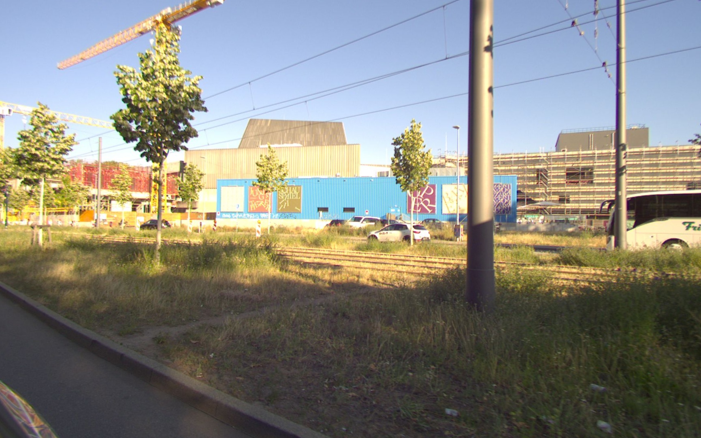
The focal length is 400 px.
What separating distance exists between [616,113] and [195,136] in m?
14.0

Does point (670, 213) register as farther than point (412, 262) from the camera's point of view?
Yes

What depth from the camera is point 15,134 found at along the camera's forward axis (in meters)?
16.1

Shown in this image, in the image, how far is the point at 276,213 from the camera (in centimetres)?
6734

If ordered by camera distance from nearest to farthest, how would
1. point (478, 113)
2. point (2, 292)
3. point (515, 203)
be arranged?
point (478, 113)
point (2, 292)
point (515, 203)

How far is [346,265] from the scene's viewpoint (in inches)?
478

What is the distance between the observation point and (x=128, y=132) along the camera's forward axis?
385 inches

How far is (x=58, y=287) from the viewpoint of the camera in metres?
7.70

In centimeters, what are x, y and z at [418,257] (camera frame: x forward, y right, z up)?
(1581, 266, -146)

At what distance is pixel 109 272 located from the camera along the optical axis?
9.19 meters

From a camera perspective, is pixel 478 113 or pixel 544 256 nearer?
pixel 478 113

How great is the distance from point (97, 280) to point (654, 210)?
22.9 metres

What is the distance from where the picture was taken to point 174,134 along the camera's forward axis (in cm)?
996

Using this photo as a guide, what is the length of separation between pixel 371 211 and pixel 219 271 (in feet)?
178

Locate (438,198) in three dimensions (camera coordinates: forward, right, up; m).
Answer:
(61.10, 13.35, 2.93)

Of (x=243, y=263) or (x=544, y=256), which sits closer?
(x=243, y=263)

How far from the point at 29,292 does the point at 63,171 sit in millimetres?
11699

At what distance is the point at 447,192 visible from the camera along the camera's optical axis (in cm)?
6074

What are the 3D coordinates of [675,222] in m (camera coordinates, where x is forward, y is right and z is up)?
(19.14, 15.18, -0.14)

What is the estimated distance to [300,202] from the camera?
66.3 meters

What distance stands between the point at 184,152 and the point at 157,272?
294cm

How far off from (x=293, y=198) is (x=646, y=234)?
52.6 m

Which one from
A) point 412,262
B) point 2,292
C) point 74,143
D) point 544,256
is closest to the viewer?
point 2,292
